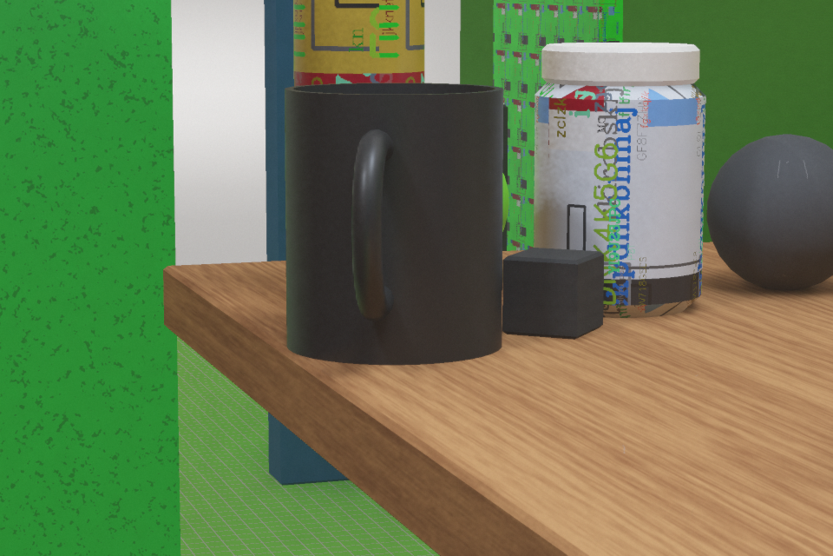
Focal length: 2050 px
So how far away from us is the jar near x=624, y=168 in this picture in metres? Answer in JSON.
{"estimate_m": 0.794}
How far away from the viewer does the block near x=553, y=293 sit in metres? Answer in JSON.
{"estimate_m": 0.760}
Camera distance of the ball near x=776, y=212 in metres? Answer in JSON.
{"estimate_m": 0.843}
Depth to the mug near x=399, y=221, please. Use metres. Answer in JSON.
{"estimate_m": 0.703}
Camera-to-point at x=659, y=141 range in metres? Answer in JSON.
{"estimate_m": 0.795}
